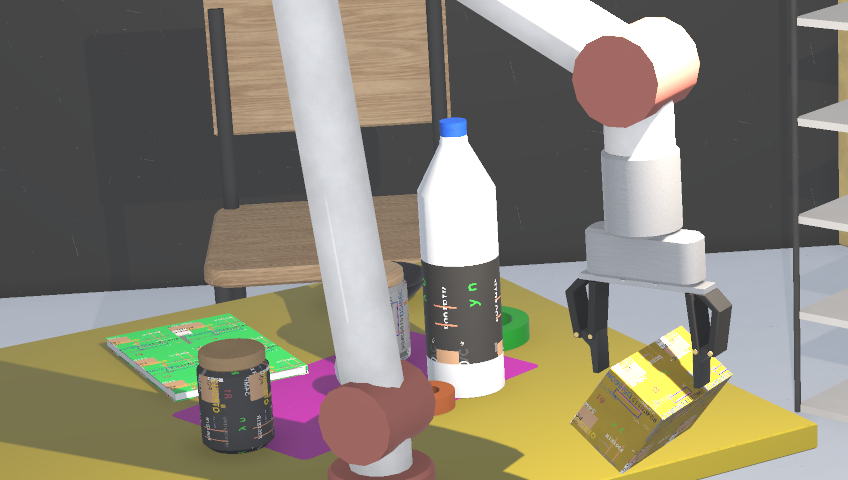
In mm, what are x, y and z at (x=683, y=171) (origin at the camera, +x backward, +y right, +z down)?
(-5122, 591, -156)

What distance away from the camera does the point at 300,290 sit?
2970 millimetres

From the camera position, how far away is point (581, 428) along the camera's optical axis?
205.6cm

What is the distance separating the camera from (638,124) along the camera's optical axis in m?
1.98

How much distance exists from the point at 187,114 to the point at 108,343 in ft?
7.55

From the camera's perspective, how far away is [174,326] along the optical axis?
9.234ft

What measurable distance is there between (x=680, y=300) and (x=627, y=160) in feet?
9.49

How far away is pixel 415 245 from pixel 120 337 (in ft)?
3.29

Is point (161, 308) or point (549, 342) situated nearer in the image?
point (549, 342)

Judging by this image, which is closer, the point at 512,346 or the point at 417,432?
the point at 417,432

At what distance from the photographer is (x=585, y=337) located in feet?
6.87

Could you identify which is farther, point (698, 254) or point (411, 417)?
point (411, 417)

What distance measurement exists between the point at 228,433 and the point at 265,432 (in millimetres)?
42

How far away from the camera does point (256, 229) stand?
386.4cm

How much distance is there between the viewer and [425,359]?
267.3cm

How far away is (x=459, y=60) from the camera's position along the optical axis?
16.508 feet

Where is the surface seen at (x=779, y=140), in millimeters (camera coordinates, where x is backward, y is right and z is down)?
(-5110, 808, -226)
